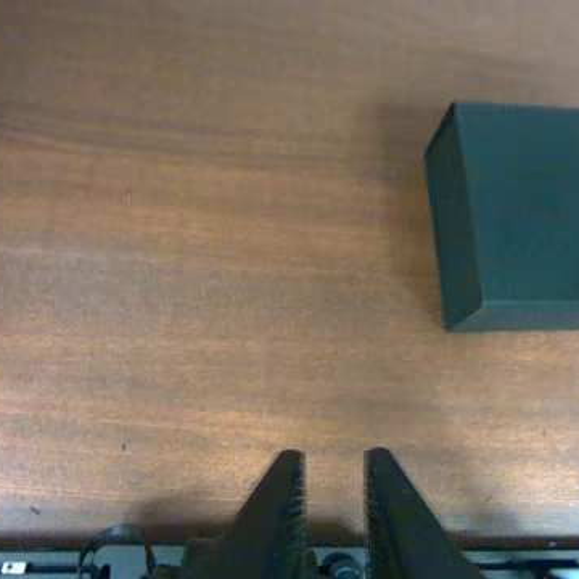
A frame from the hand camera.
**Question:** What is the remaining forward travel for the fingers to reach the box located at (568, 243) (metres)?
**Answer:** Looks like 0.317 m.

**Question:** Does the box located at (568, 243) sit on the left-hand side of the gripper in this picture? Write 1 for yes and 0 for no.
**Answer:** 0

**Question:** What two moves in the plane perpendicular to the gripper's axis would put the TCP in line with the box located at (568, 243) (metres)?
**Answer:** The gripper should go 0.181 m to the right and 0.076 m down.

